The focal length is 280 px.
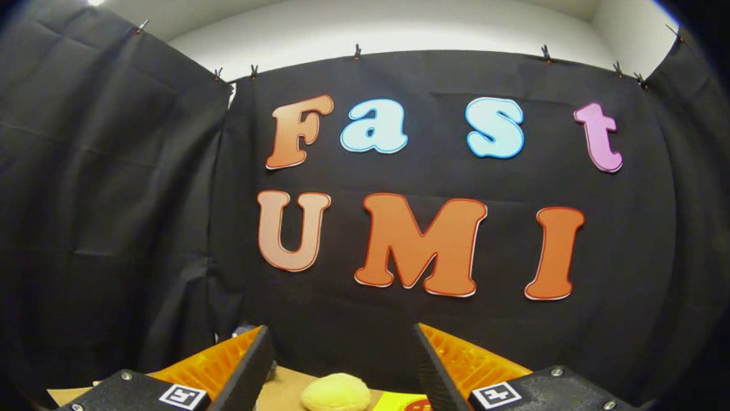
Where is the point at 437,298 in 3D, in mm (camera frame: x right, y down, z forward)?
(211, 301, 740)

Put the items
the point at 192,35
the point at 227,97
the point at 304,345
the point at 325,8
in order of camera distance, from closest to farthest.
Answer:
the point at 304,345 < the point at 227,97 < the point at 325,8 < the point at 192,35

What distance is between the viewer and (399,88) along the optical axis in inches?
36.10

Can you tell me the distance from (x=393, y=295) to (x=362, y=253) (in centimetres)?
17.7

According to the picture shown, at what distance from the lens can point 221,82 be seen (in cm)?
120.9

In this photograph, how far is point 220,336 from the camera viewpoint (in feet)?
3.141

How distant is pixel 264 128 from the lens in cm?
110.4

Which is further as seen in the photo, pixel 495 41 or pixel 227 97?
pixel 227 97

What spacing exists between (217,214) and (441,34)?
143.9cm

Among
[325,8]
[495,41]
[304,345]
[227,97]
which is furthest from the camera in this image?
[325,8]

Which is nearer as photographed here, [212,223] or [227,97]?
[212,223]

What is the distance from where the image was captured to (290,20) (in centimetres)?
151.4

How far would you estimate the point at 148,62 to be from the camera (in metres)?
0.761

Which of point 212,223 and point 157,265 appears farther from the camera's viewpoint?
point 212,223

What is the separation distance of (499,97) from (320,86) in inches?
27.41

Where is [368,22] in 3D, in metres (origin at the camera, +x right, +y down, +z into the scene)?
(0.044, -1.201, 1.271)

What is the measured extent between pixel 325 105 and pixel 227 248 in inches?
30.32

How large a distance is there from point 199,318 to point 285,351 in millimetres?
416

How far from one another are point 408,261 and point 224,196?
0.826 m

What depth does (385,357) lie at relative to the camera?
0.742 meters

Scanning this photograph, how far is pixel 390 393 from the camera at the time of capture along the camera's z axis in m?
0.567

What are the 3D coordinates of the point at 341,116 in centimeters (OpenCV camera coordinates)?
(-8.2, -37.7, 97.7)

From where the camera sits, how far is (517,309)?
25.71 inches
